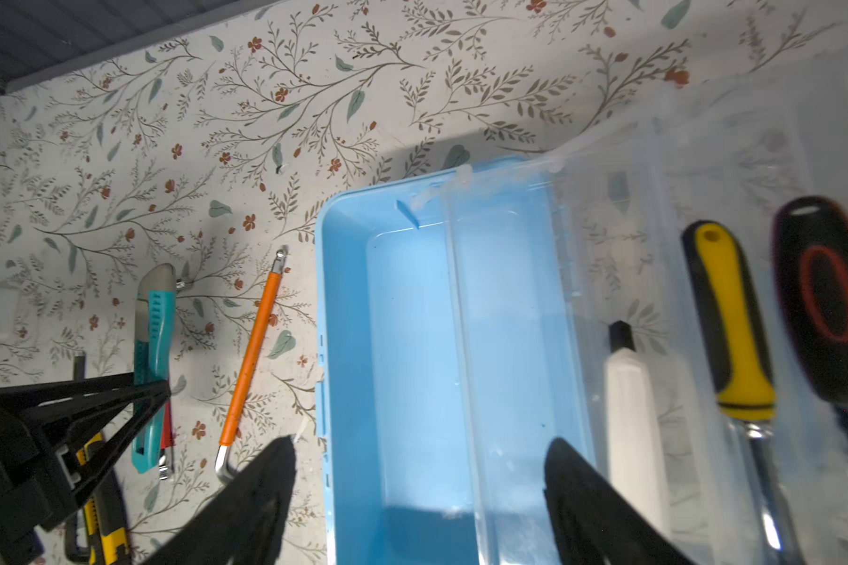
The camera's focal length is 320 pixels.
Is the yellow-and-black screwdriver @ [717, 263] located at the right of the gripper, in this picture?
yes
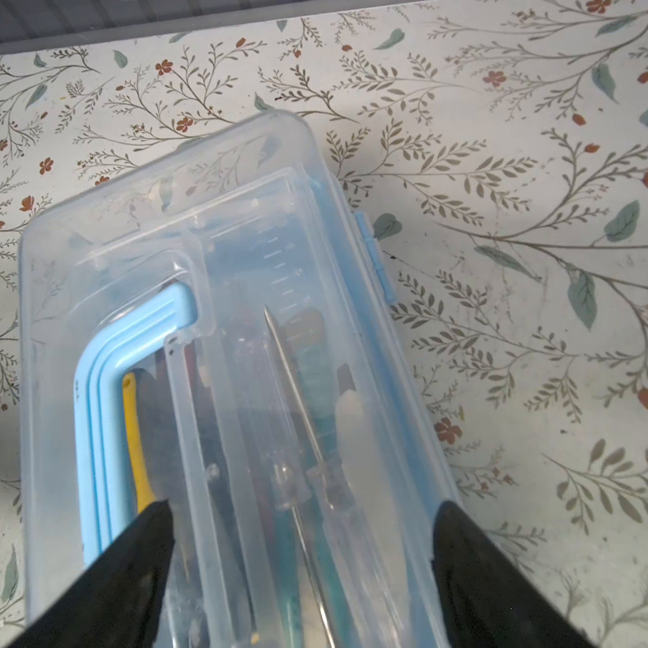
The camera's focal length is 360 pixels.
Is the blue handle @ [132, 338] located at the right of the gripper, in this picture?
no
